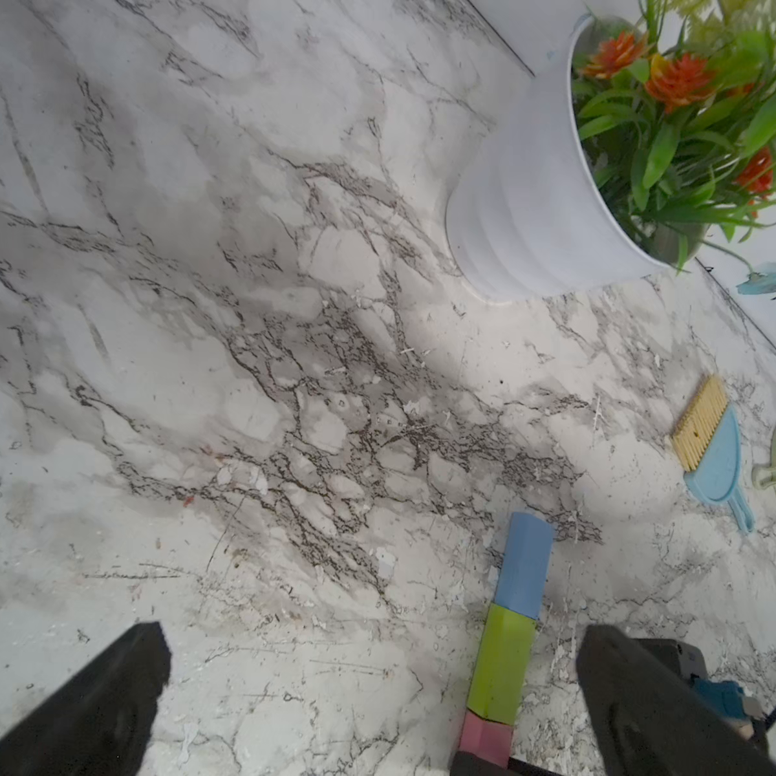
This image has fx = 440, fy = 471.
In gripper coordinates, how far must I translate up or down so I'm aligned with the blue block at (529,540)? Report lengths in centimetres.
The gripper's vertical error to the blue block at (529,540), expressed in its own frame, is 12.7 cm down.

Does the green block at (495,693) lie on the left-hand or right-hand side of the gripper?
That's right.

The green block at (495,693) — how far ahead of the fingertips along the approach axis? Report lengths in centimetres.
Still 9.8 cm.

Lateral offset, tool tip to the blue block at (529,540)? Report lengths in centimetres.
Estimate: 10.9 cm to the right.

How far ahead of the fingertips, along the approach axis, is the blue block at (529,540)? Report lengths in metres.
Roughly 0.160 m.

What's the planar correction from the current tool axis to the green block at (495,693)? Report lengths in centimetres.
Go 7.7 cm to the right and 18.3 cm down.

